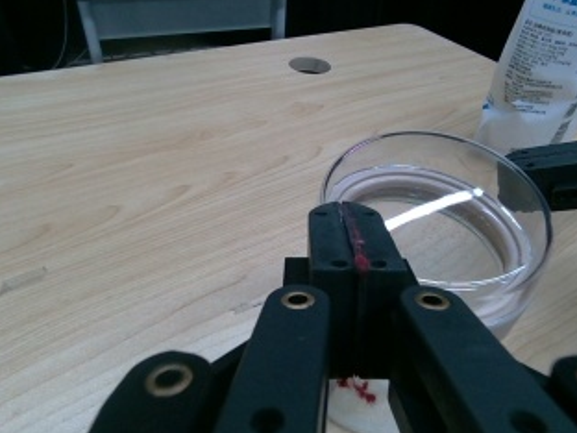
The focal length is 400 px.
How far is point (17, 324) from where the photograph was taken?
20.7 centimetres

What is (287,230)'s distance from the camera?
10.61 inches

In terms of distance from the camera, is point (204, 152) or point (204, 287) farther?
point (204, 152)

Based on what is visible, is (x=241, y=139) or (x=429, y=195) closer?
(x=429, y=195)

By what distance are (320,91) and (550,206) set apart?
11.78 inches

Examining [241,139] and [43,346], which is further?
[241,139]

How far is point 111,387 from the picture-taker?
0.187 m

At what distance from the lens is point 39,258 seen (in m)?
0.239

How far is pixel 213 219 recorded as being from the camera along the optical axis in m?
0.273

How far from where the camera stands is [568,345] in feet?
0.713

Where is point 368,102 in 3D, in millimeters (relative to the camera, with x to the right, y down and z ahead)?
(84, -118, 414)

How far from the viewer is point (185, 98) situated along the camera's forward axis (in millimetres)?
389

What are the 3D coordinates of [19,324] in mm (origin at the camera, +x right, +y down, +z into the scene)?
(-137, 55, 207)

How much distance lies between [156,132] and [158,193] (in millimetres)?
82

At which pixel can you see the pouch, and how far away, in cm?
[561, 56], 27.4 cm

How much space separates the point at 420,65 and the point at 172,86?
0.990ft

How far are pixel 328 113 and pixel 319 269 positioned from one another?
331 millimetres

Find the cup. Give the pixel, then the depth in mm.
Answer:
[437,222], 149 mm

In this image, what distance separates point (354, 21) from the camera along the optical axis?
1425 millimetres
